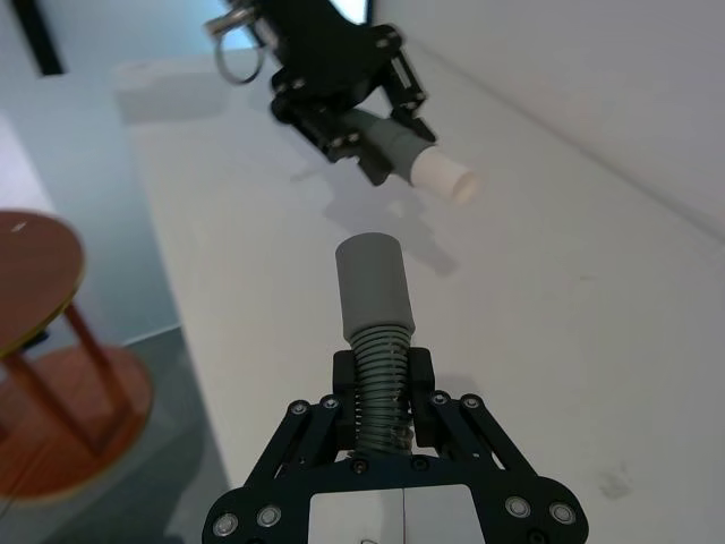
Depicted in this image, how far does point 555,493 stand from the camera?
107 mm

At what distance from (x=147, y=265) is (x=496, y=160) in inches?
36.61

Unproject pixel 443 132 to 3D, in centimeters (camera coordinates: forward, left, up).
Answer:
(55.7, -9.9, 17.5)

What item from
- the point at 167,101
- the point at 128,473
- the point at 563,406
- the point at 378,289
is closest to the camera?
the point at 378,289

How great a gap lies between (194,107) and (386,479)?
0.595 m

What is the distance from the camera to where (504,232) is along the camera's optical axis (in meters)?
0.440

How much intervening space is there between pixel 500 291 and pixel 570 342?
7.0 centimetres

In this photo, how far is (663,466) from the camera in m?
0.278

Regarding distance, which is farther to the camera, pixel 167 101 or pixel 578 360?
pixel 167 101

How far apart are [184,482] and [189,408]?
176mm

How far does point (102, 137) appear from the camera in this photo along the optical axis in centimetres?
88.2

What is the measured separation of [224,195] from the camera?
467mm

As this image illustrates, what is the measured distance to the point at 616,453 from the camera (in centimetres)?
28.4

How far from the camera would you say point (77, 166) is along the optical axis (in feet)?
2.935

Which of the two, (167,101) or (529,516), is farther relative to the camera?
(167,101)

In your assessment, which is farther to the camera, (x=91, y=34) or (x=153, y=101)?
(x=91, y=34)

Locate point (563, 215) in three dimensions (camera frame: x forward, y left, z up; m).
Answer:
(0.453, -0.203, 0.057)

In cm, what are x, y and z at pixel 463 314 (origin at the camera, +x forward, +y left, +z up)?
(36.8, -8.2, -3.5)

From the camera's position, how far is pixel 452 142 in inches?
21.58

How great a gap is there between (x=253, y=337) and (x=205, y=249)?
0.115m

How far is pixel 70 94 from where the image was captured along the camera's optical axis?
2.675 ft

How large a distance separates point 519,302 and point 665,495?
164 mm

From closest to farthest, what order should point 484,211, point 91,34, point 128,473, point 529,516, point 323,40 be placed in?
point 529,516, point 323,40, point 484,211, point 91,34, point 128,473
